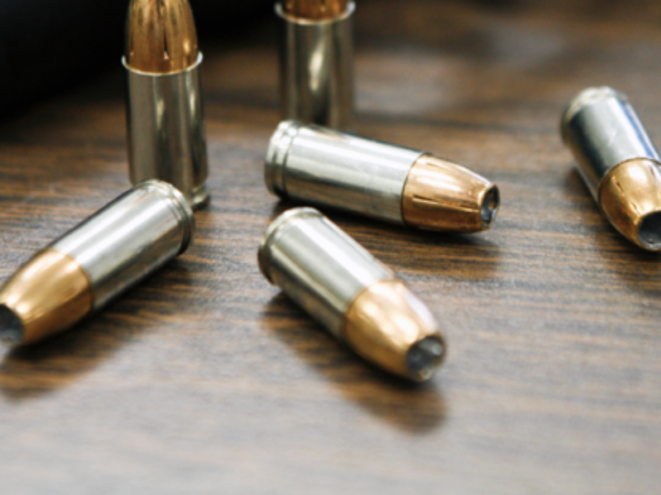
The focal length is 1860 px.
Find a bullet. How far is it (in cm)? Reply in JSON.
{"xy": [376, 180], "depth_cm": 22.7}
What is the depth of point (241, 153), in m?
0.247
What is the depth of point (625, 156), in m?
0.229
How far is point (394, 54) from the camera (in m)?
0.278
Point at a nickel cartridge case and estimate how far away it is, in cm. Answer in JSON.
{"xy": [164, 89], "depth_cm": 23.1}
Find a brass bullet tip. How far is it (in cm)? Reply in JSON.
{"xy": [40, 300], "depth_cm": 20.6}
